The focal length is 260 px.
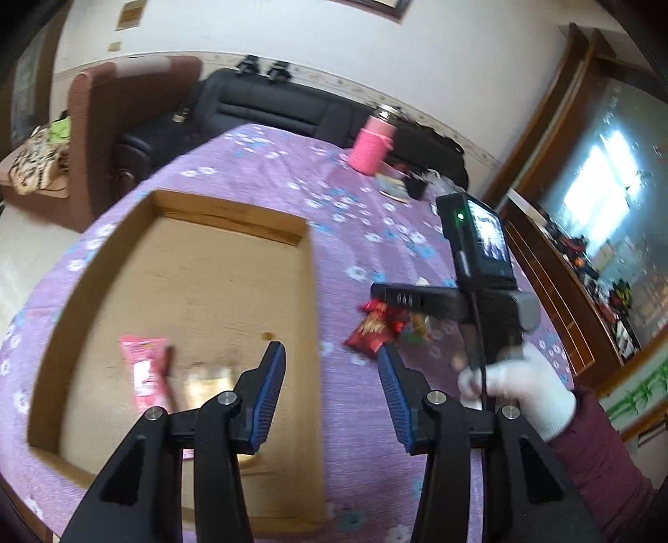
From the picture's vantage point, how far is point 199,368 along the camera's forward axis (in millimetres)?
167

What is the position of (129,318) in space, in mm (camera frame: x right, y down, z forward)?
(-180, 33, 174)

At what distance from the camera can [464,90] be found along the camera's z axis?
49.55 inches

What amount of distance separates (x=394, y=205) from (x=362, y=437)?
1.563 ft

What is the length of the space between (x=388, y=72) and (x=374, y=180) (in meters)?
1.309

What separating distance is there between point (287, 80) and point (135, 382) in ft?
5.753

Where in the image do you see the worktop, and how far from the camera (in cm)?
(355, 234), 39.3 cm

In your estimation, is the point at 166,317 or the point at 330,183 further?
the point at 330,183

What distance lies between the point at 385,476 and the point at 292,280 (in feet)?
0.723

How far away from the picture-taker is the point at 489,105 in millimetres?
1293

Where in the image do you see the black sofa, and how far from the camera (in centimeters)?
[266,111], 123.4 centimeters

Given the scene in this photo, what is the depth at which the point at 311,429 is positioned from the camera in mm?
158

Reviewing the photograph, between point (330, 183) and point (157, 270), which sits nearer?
point (157, 270)

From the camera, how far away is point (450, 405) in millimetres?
70

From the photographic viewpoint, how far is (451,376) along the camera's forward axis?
271 mm

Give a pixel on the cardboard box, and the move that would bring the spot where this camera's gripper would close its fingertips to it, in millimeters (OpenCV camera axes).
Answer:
[310,293], offset (-20, -24, 110)

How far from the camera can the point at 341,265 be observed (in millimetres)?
333

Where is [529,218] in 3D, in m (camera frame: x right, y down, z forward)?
(1.119, -0.357, 1.110)

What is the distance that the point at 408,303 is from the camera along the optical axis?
203 millimetres

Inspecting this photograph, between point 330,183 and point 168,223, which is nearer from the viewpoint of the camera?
point 168,223
